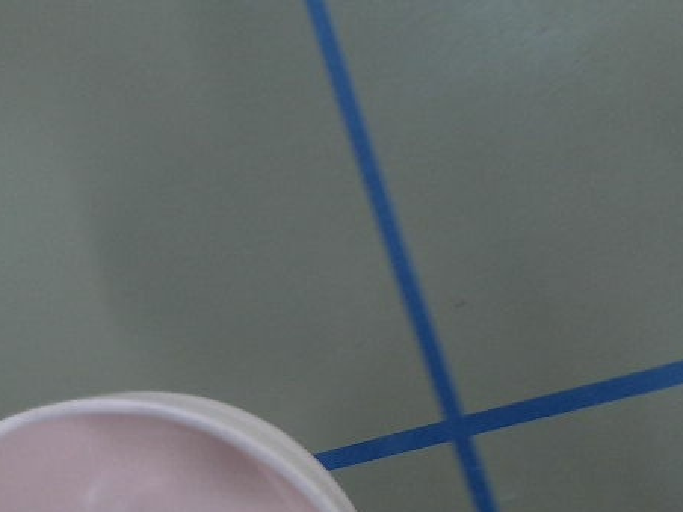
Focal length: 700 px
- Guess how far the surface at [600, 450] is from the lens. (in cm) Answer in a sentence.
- The surface at [600, 450] has a depth from the camera of 32.1 centimetres.
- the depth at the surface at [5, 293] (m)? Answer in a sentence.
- The surface at [5, 293] lies at roughly 0.410 metres from the camera.
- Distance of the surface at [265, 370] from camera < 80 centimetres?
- yep
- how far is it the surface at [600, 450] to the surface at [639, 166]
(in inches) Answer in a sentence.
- The real-world distance between the surface at [600, 450] and the surface at [639, 166] is approximately 5.2 inches.
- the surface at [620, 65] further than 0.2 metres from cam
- yep
